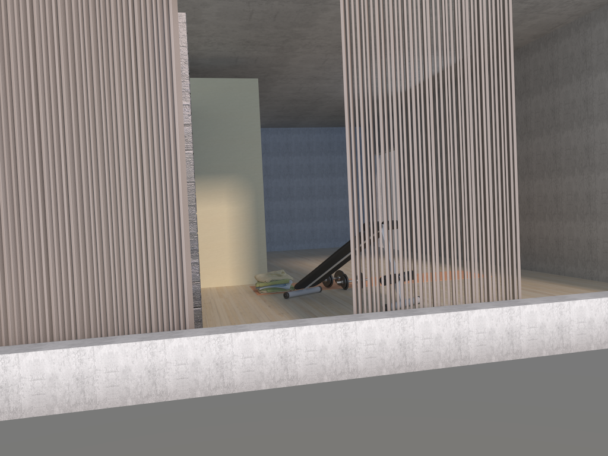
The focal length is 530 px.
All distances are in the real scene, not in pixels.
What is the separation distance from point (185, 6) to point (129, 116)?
2.46 metres

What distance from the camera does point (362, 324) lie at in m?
2.85

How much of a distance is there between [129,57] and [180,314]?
1389 millimetres

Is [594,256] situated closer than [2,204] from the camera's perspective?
No

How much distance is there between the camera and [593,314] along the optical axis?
3.17 m

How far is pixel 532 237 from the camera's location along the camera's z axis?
6486mm

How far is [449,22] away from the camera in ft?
18.0

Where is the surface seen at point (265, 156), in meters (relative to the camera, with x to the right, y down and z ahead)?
(-0.86, -1.60, 11.77)

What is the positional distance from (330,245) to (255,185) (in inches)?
232

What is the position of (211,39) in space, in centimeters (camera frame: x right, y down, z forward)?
(-100, -204, 569)

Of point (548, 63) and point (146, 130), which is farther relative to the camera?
point (548, 63)

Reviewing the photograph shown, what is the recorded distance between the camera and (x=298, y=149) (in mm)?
11939

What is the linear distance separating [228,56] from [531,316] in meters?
4.70

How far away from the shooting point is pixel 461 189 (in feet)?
10.5

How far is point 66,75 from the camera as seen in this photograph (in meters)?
2.70

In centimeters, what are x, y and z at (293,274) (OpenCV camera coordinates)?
(-14, 64, 728)

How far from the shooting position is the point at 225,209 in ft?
21.0

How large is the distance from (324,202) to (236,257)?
5.89 metres

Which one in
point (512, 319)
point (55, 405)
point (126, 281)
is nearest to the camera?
point (55, 405)

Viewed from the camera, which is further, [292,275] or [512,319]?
[292,275]

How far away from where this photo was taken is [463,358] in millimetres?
2985

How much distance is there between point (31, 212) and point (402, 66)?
7.18 ft

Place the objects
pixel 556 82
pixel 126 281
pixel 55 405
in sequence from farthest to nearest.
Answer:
pixel 556 82, pixel 126 281, pixel 55 405
